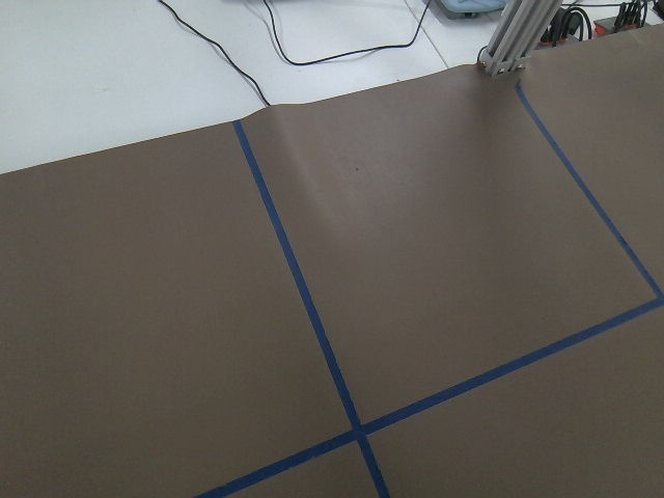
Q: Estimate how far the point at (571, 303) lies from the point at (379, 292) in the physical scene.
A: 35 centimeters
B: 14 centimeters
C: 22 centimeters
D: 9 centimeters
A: C
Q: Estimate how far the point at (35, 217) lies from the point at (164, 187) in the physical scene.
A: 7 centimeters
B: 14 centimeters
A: B
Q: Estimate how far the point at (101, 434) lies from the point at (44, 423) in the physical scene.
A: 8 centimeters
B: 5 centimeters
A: B
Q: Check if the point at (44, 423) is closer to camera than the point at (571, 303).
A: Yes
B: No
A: A
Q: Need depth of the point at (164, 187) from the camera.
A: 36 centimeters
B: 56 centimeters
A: B
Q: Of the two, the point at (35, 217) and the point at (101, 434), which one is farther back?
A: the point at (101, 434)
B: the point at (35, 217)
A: B
